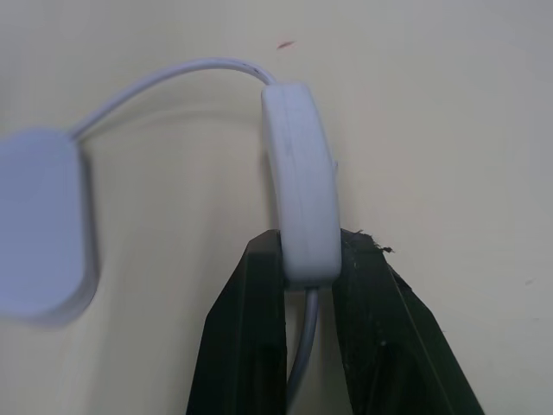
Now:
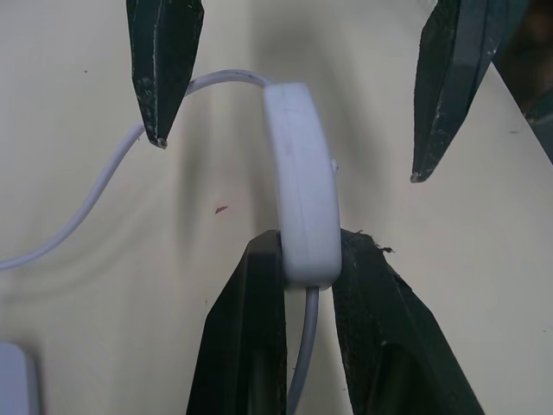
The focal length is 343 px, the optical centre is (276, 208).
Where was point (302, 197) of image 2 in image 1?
moved
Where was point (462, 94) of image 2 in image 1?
moved
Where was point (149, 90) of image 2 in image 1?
moved
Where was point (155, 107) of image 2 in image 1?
moved
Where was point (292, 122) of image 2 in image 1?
moved
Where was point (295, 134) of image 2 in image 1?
moved
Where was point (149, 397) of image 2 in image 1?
[190, 220]
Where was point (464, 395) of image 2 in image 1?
on the gripper
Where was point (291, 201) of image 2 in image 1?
moved
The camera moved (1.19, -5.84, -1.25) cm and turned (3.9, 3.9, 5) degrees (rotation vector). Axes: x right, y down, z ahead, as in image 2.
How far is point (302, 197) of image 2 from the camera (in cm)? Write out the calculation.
Same point in image 1: it moved, so can't triangulate
Depth ≈ 7.8 cm
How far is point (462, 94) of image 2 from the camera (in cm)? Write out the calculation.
Same point in image 1: it moved, so can't triangulate
Depth ≈ 8.7 cm
